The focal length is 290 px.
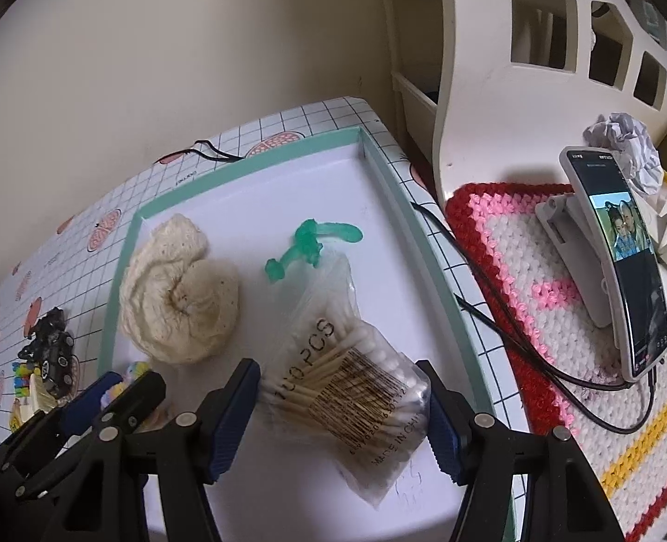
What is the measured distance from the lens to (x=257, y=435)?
13.2 centimetres

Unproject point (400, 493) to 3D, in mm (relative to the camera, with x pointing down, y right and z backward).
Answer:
(107, 33, -105)

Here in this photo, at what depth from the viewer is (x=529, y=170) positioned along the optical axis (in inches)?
7.69

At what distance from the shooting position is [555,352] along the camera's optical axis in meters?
0.134

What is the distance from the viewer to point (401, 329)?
152 mm

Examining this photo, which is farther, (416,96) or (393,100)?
(393,100)

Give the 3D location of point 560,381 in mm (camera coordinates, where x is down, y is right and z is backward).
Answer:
(62, 132, -117)

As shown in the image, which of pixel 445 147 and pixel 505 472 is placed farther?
pixel 445 147

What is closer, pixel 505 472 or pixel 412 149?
pixel 505 472

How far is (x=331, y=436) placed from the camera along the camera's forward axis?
0.095m

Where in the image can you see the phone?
(619, 258)

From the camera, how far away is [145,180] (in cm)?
33.1

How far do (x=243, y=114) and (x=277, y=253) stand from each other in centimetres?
33.2

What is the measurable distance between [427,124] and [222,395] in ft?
1.160

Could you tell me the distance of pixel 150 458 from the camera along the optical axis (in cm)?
5.5

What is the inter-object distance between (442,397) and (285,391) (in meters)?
0.059

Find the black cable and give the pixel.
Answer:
(503, 332)

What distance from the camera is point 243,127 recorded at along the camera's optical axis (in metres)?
0.336

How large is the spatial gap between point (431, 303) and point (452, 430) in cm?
8.8
